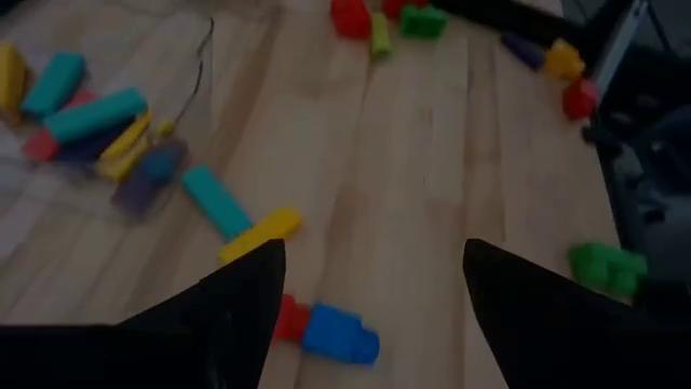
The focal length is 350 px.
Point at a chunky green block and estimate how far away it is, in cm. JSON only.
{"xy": [423, 21], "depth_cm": 48.8}
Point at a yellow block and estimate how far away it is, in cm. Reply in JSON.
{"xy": [282, 222], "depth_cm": 30.6}
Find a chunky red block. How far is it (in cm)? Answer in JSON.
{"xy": [579, 102], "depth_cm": 48.9}
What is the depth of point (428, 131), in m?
0.421
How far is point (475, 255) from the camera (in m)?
0.099
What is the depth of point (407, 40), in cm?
49.9
